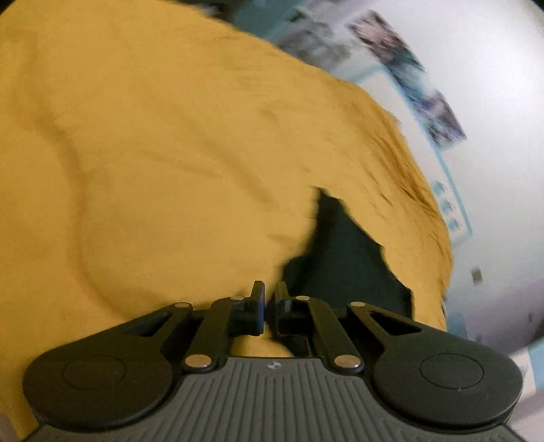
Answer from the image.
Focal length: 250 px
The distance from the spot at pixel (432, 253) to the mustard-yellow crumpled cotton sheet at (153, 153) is 175.9cm.
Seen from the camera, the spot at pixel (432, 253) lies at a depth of 145.8cm.
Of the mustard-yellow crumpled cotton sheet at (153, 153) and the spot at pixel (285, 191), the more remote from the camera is the spot at pixel (285, 191).
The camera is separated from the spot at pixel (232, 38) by 39.1cm.
